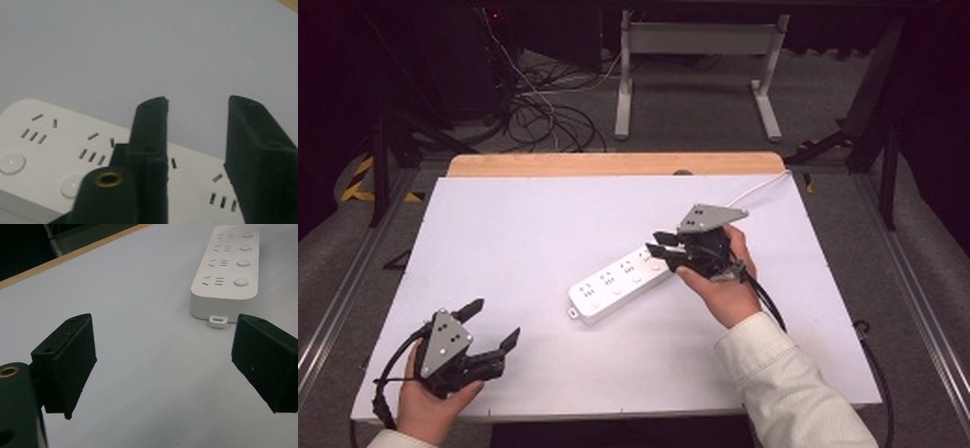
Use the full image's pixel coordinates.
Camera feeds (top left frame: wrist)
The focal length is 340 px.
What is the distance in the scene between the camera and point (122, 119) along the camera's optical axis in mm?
270

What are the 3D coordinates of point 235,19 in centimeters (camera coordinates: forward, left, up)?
(36.5, -9.6, 10.3)

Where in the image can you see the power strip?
[44,150]

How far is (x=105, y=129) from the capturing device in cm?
22.5

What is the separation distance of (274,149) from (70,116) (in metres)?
0.178

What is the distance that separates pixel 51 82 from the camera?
295 mm

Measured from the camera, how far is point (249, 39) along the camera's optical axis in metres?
0.342

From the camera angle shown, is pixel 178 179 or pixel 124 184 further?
pixel 178 179

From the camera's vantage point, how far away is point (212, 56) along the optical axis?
323 millimetres

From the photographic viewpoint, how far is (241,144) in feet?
0.279

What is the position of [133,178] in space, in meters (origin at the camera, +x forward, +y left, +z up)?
(0.071, 0.003, -0.014)

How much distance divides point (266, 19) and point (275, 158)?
0.331 metres

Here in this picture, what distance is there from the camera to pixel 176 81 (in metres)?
0.300

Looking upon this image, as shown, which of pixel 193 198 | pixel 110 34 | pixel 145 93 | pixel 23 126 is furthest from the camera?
pixel 110 34

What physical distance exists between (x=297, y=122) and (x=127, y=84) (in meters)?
0.147

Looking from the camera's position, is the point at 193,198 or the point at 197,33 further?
the point at 197,33

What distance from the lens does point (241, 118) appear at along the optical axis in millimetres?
88

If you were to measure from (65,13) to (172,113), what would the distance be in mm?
176
